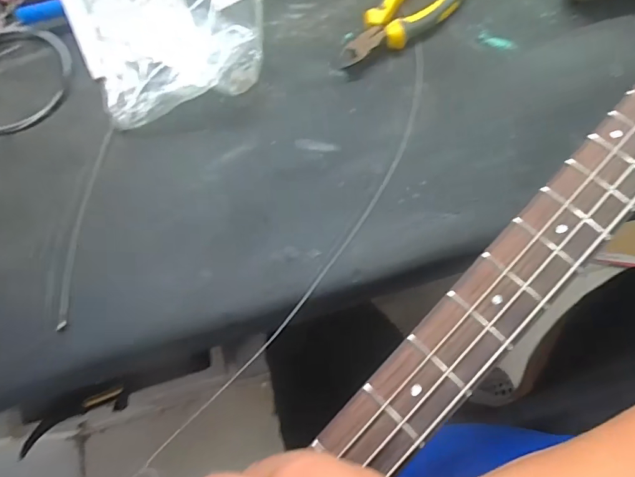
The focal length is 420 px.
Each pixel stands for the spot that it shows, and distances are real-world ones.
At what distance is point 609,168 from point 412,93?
175 millimetres

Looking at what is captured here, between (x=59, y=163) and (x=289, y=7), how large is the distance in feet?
0.85

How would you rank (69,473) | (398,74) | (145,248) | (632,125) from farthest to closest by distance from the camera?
1. (69,473)
2. (398,74)
3. (145,248)
4. (632,125)

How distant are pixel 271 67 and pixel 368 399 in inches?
12.07

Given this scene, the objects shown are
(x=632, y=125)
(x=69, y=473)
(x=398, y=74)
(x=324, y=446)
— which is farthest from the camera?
(x=69, y=473)

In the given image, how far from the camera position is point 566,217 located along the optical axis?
0.836ft

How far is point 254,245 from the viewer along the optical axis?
1.075 feet

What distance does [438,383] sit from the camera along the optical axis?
8.94 inches

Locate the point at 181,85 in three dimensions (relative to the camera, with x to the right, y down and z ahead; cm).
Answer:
(-12.1, -13.8, 39.1)

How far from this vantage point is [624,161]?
0.865 ft

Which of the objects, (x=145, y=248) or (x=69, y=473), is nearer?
(x=145, y=248)

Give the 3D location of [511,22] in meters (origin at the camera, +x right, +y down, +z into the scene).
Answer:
(0.185, -0.204, 0.386)

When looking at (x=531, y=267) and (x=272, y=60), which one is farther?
(x=272, y=60)

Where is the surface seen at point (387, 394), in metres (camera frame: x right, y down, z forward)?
(0.040, 0.088, 0.228)

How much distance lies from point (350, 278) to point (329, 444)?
12.5 cm

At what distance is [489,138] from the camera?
346 millimetres

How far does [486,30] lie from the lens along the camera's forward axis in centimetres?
38.8

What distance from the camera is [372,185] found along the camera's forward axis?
1.117 feet

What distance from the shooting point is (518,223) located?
256 millimetres

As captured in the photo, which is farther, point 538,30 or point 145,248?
point 538,30

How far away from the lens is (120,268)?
33.8cm

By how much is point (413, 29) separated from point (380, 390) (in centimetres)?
31.9

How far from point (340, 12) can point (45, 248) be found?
0.34 meters
